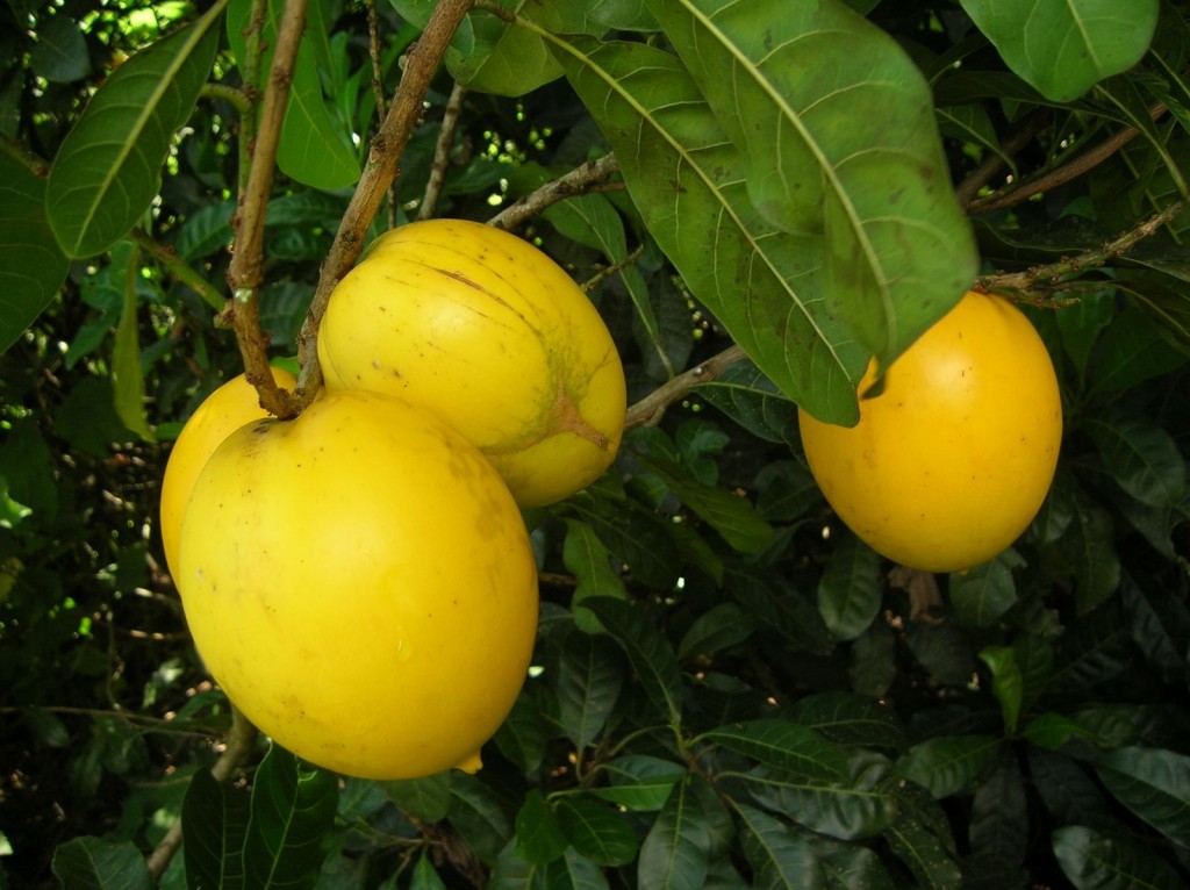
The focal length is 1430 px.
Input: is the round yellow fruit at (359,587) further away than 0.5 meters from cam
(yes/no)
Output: no
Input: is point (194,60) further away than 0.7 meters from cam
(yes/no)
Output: no
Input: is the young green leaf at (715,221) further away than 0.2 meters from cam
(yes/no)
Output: yes
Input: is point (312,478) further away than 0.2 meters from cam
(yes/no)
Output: yes
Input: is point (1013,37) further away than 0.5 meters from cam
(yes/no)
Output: no
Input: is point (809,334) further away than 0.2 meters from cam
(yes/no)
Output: yes
